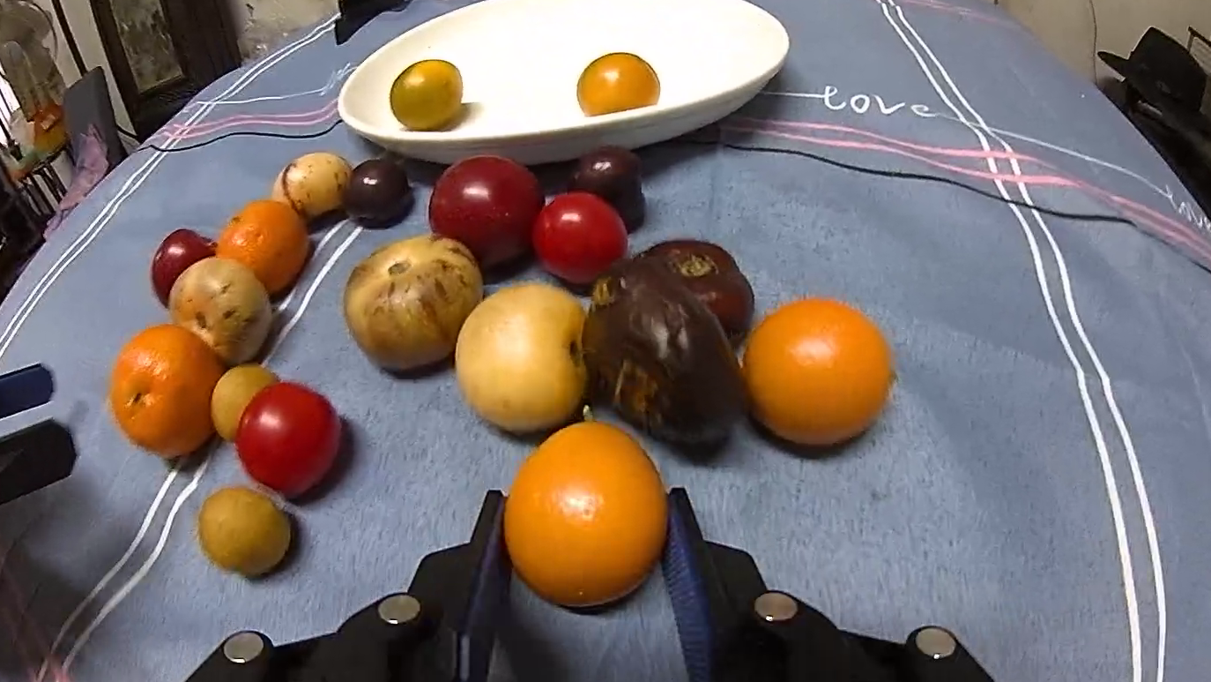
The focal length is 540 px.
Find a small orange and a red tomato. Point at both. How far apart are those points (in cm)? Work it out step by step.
Small orange: at (586, 513), depth ≈ 9.8 cm
Red tomato: at (580, 236), depth ≈ 16.7 cm
Difference in the image plane ≈ 6.8 cm
Depth difference = 16.7 - 9.8 = 6.9 cm
Distance = √(difference in the image plane² + depth difference²) = √(6.8² + 6.9²) = 9.7 cm
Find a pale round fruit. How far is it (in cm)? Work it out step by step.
Position in the image: (523, 358)
Edge pixels: (519, 282), (521, 435)
Size in the image = √((521 - 519)² + (435 - 282)²) = 153 px
Actual size ≈ 3.9 cm
Distance from the camera = focal length × actual size / size in the image = 540 × 3.9 / 153 = 13.8 cm
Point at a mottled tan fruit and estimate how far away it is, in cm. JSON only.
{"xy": [414, 303], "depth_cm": 14.6}
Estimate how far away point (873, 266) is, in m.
0.17
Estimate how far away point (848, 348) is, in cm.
11.6
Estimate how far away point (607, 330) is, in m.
0.12
